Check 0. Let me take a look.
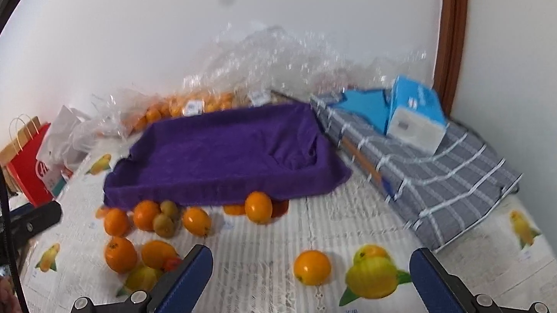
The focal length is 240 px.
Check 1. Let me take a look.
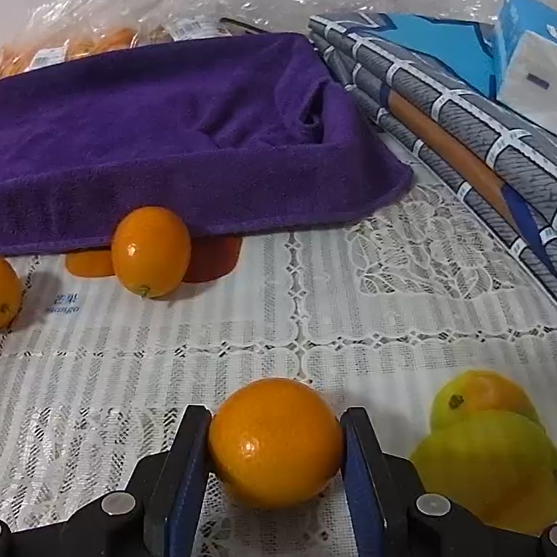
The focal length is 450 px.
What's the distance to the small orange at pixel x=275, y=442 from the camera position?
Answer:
10 centimetres
